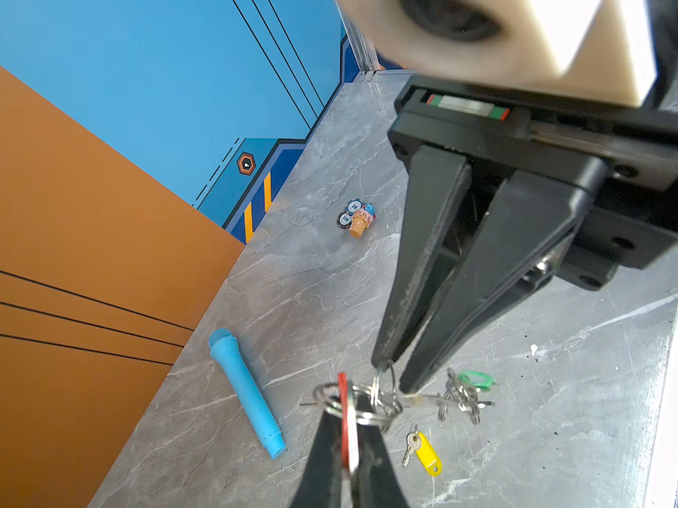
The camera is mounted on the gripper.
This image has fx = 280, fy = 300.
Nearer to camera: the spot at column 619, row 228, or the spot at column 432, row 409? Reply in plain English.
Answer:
Between the spot at column 619, row 228 and the spot at column 432, row 409, the one that comes first in depth is the spot at column 619, row 228.
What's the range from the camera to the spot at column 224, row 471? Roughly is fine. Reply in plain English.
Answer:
As far as I can tell, the spot at column 224, row 471 is 0.47 m from the camera.
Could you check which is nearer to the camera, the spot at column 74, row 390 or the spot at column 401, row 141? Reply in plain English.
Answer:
Checking the spot at column 74, row 390 against the spot at column 401, row 141, the one with less depth is the spot at column 401, row 141.
